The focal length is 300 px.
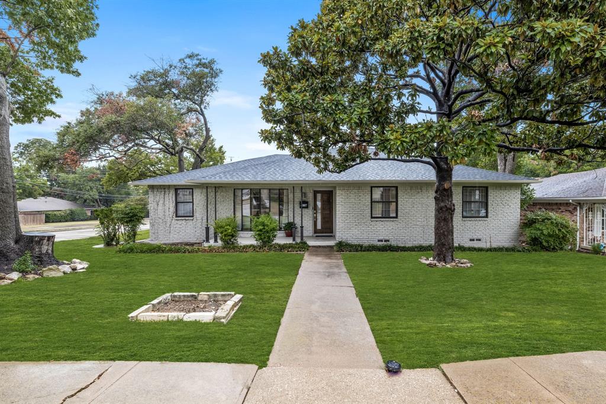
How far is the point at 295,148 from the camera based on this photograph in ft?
31.2

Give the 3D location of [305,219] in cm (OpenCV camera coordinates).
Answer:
(12, 80, 1358)

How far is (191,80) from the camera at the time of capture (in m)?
25.0

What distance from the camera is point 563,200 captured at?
12609mm

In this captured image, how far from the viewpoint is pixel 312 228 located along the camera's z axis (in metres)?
13.6

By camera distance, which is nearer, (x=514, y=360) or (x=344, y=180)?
(x=514, y=360)

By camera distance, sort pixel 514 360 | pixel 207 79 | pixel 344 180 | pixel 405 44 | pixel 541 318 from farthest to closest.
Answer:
pixel 207 79
pixel 344 180
pixel 405 44
pixel 541 318
pixel 514 360

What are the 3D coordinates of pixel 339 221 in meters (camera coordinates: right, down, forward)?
(1.49, 0.81, 12.16)

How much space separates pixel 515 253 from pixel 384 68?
830 centimetres

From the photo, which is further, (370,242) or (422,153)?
(370,242)

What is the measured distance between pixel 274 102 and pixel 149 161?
61.1 feet

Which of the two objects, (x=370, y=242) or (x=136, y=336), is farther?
(x=370, y=242)

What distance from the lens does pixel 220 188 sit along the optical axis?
1342cm

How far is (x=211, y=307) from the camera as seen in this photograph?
17.0 feet

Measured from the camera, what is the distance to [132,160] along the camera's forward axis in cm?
2275

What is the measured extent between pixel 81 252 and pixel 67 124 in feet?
46.9

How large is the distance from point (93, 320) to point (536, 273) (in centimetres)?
1006

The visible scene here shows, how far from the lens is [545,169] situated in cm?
2683

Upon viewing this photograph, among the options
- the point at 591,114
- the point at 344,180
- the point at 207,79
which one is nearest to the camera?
the point at 591,114

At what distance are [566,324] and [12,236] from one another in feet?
41.0

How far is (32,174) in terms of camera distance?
45188 mm

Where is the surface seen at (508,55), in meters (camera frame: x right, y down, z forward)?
(3.69, -2.64, 5.35)

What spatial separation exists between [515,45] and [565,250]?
1017 cm
